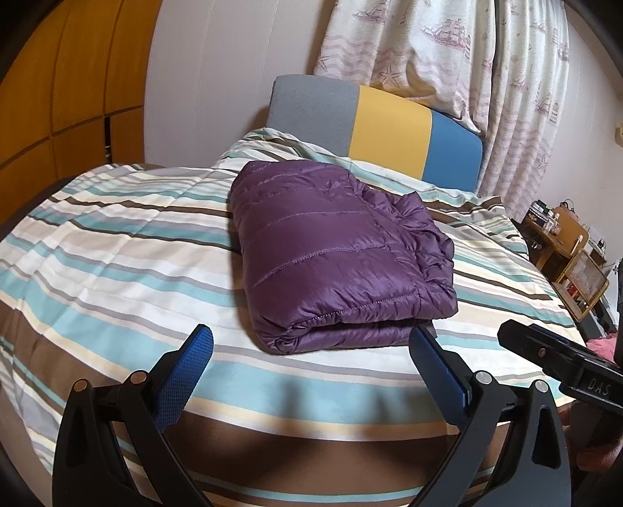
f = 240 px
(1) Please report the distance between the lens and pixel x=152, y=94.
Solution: 102.7 cm or so.
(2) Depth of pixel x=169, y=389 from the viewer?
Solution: It's 6.6 cm away.
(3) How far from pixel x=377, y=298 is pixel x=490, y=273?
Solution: My estimate is 43.2 cm.
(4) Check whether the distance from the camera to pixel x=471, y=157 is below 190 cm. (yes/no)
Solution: yes
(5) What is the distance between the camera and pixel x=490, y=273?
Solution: About 44.3 cm.
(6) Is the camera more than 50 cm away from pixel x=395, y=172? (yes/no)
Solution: yes
